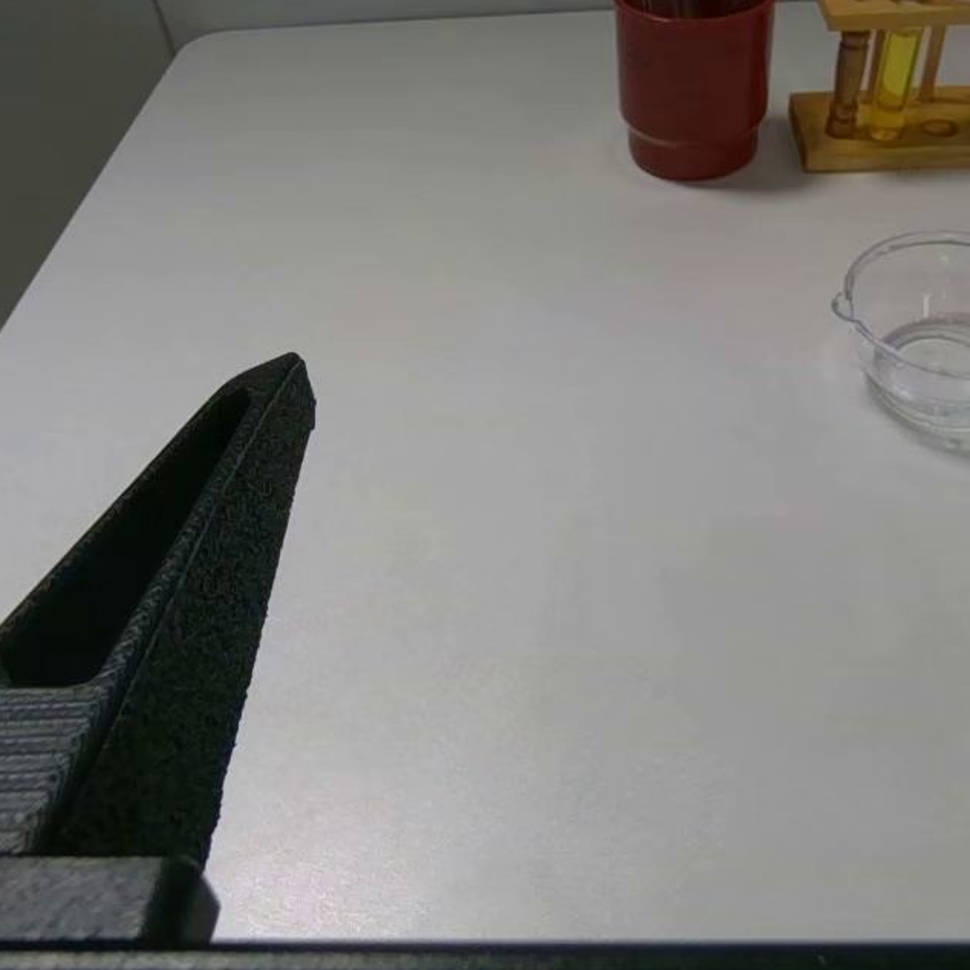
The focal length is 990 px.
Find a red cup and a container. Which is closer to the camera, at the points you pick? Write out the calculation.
Red cup: pixel (670, 117), depth ~ 49.3 cm
Container: pixel (956, 303), depth ~ 43.0 cm
Depths: 43.0 < 49.3
Answer: container
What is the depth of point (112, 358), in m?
0.437
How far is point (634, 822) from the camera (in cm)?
28.3
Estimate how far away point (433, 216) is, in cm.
49.9
